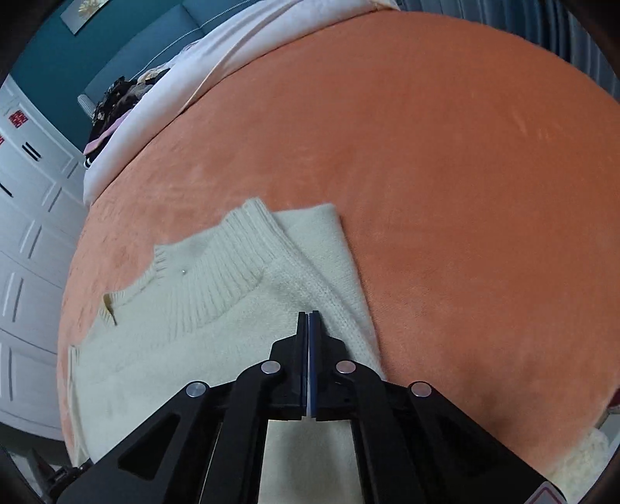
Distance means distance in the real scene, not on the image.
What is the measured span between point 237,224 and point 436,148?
165 millimetres

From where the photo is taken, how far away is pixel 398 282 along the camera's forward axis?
0.119 meters

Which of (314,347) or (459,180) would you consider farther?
(459,180)

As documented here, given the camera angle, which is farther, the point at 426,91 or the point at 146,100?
the point at 146,100

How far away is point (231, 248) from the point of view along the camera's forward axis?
172 millimetres

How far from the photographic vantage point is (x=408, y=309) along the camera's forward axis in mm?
111

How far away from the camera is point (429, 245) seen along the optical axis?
0.395 feet

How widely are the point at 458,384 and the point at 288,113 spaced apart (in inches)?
12.34

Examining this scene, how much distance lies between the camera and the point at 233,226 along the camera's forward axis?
17.8 cm

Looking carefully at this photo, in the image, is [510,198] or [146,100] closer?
[510,198]

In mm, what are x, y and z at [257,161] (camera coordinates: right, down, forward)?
(-55, -101, 225)

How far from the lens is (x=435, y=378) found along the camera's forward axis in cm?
9.0

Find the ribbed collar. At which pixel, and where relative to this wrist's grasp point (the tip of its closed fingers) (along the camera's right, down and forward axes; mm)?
[217, 279], offset (-70, -22, 38)

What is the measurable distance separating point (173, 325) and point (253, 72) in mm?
652

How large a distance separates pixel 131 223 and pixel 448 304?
44.8 centimetres

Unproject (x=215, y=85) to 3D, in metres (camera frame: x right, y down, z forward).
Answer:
(-0.323, -0.594, 0.603)

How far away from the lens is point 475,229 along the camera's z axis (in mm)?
113

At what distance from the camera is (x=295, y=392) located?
7.1 centimetres
